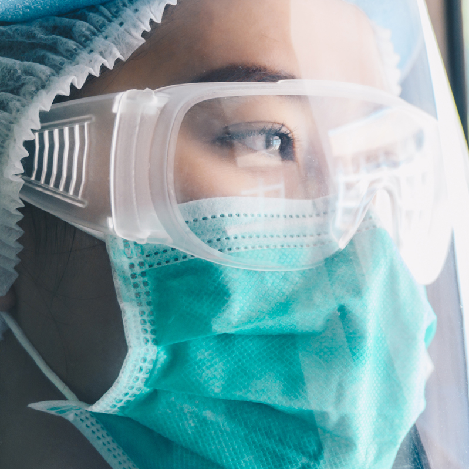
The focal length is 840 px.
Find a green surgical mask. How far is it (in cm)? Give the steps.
Location: (262, 375)
Endpoints: (99, 449), (424, 300)
Apparent size = √((424 − 99)² + (449 − 300)²) = 358 px
Physical size ≈ 11.7 cm
Distance from the camera = focal length × physical size / apparent size = 840 × 11.7 / 358 = 27.5 cm
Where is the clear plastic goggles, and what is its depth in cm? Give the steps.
Location: (247, 171)
Endpoints: (27, 157), (443, 181)
Apparent size = √((443 − 27)² + (181 − 157)²) = 417 px
Physical size ≈ 13.7 cm
Distance from the camera = focal length × physical size / apparent size = 840 × 13.7 / 417 = 27.6 cm
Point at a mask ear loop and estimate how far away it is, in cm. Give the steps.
Location: (40, 360)
Endpoints: (0, 310), (83, 408)
Apparent size = √((83 − 0)² + (408 − 310)²) = 128 px
Physical size ≈ 4.6 cm
Distance from the camera = focal length × physical size / apparent size = 840 × 4.6 / 128 = 30.2 cm
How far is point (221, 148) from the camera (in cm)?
27.5
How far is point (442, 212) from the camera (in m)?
0.292
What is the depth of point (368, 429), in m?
0.268
